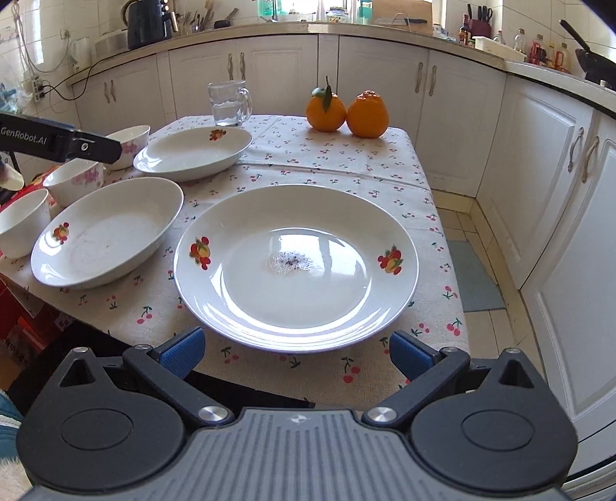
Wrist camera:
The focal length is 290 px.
Measured from the camera, the closer of the point at (364, 371) and the stained plate near (297, 266) is the point at (364, 371).
Measured from the camera, the closer of the point at (441, 112) and the point at (400, 282) is the point at (400, 282).
Measured from the camera, the closer of the point at (213, 72) and the point at (364, 106) is the point at (364, 106).
From the look of it, the point at (261, 19) is 46.9 inches from the camera.
Between the stained plate near (297, 266) and the point at (441, 112), the distance is 47.3 inches.
